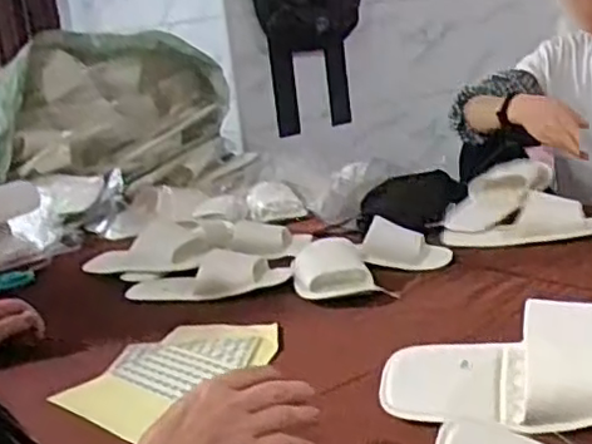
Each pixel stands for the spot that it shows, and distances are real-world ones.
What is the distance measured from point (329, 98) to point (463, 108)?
1293mm

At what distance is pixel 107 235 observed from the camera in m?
1.356

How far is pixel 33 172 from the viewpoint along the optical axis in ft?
4.727

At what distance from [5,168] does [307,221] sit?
540 mm

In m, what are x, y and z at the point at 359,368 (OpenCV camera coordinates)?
(0.063, 0.145, 0.779)

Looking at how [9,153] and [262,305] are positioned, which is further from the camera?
[9,153]

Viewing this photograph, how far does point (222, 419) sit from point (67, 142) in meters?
0.969

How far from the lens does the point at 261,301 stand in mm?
1007

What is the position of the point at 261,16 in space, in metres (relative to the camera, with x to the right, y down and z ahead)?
(-0.107, -0.638, 2.457)

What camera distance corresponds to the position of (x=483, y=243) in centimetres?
112.0

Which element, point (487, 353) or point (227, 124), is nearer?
point (487, 353)

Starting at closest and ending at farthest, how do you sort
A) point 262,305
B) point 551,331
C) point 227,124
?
point 551,331, point 262,305, point 227,124

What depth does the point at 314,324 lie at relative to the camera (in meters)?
0.909

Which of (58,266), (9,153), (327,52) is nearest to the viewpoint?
(58,266)

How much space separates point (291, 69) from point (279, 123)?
18.0 centimetres

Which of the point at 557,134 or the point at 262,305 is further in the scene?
the point at 557,134

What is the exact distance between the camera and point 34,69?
5.022 ft

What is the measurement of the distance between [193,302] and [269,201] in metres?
0.404

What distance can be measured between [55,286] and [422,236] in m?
0.577

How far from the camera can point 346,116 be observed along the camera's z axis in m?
2.773

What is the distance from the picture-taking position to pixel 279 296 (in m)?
1.009

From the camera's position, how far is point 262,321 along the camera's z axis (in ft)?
3.076

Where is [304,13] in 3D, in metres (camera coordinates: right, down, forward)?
(0.027, -0.679, 2.565)
